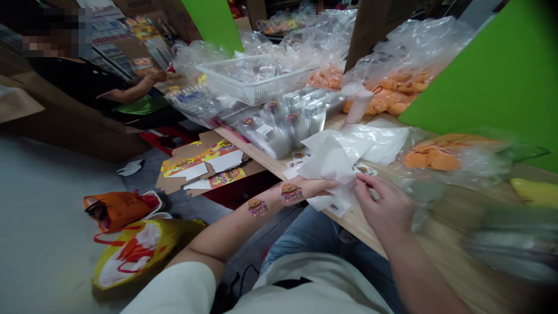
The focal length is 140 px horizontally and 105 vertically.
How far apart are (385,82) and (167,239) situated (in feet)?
4.669

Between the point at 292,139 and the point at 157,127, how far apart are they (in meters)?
1.461

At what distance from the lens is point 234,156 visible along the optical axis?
750 mm

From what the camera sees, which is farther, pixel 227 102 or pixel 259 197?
pixel 227 102

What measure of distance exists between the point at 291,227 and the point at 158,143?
168.0cm

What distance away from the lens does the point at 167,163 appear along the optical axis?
0.704m

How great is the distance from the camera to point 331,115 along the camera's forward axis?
60.8 cm

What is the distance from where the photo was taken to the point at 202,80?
3.323 ft

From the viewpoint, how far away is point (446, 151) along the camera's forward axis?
36.8cm

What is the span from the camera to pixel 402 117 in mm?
562

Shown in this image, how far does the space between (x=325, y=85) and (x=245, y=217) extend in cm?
86.2

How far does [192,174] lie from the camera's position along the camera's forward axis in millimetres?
617

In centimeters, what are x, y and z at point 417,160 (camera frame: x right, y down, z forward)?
(41.4, 1.9, 41.8)

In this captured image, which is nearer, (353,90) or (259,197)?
(259,197)

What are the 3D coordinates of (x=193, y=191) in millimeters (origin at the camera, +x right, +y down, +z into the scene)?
(-383, 204, 594)

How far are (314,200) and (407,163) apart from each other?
34.2cm

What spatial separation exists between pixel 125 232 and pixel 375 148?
1470 millimetres

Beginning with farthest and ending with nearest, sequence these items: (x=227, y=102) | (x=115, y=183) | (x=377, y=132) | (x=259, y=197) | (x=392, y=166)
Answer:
(x=115, y=183)
(x=227, y=102)
(x=377, y=132)
(x=392, y=166)
(x=259, y=197)

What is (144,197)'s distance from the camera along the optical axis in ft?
3.897

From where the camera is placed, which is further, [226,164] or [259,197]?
[226,164]

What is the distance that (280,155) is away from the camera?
0.508 metres

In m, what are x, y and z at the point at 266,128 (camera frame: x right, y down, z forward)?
(-0.044, -0.101, 0.385)

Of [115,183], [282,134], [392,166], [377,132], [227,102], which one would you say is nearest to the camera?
[282,134]
